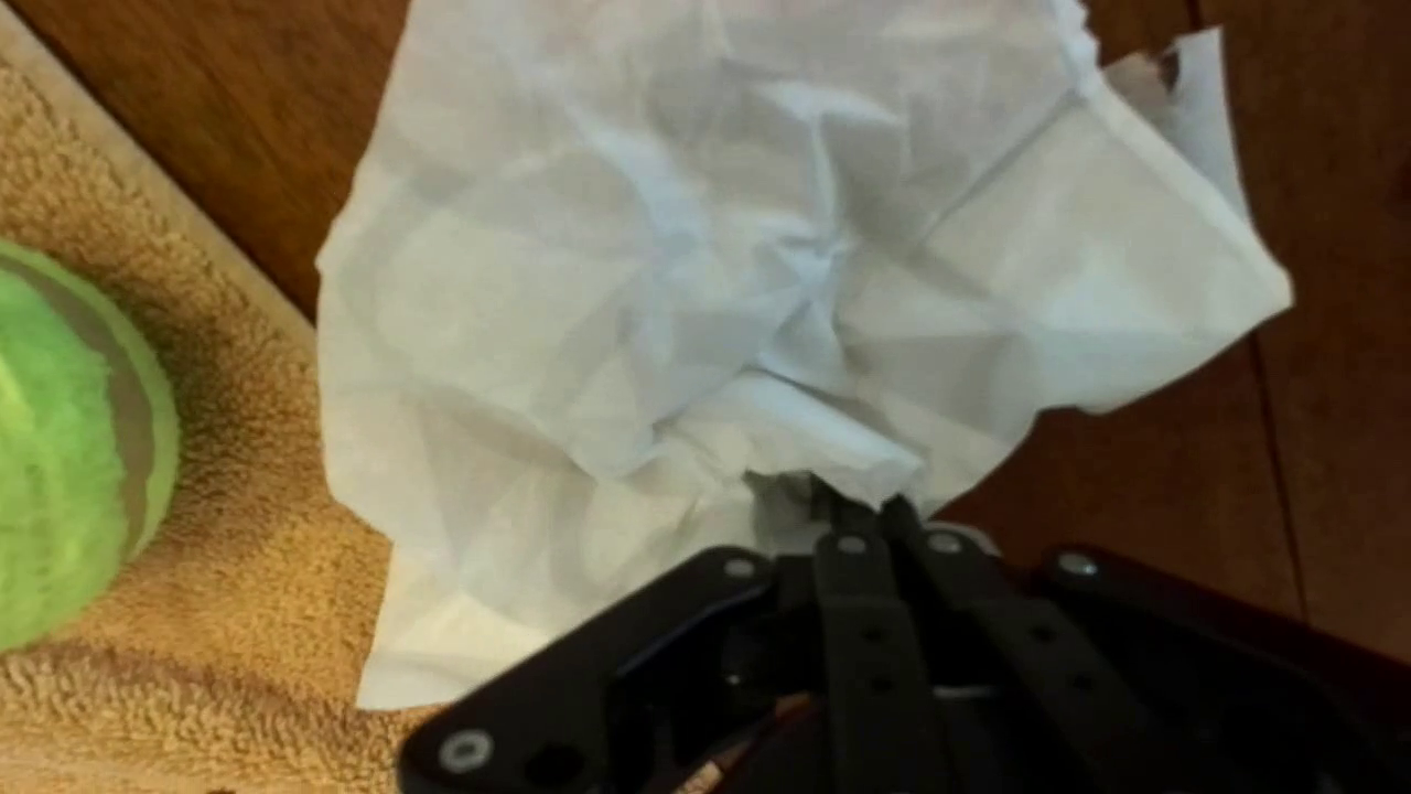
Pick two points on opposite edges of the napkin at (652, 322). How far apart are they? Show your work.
Actual size ~ 15.7 cm
Endpoints: (318, 367), (1262, 241)
Size in the image = sqrt((1262 - 318)**2 + (367 - 241)**2) = 952 px
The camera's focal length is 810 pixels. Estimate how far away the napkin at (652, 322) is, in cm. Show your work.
Depth = focal length * actual size / size in the image = 810 * 15.7 / 952 = 13.4 cm
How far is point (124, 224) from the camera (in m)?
0.13
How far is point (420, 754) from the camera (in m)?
0.08
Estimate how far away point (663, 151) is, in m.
0.13
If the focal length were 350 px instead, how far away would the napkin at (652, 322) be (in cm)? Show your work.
Depth = focal length * actual size / size in the image = 350 * 15.7 / 952 = 5.8 cm
